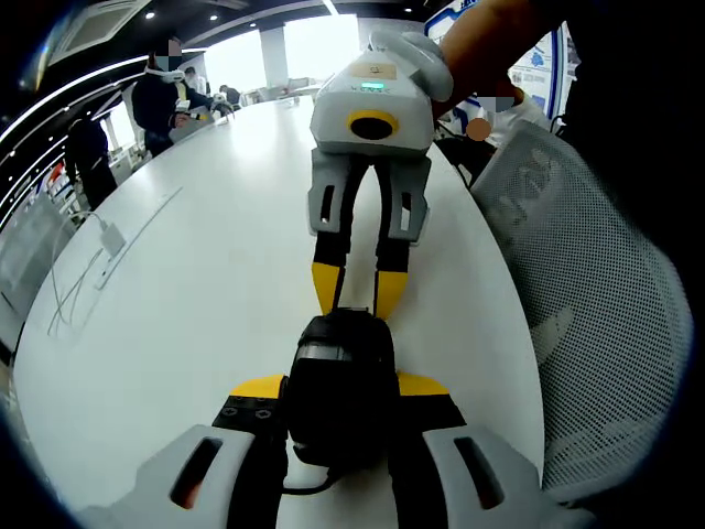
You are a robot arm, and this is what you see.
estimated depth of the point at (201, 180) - 16.4 inches
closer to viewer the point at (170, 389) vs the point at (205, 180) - the point at (170, 389)
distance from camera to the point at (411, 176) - 6.1 inches
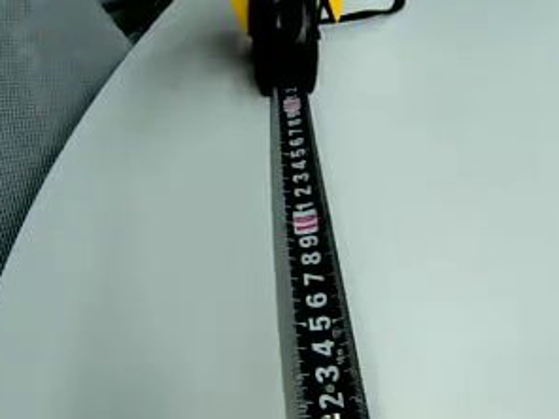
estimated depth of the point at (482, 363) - 5.3 inches
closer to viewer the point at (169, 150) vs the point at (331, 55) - the point at (169, 150)
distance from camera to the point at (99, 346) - 6.3 inches
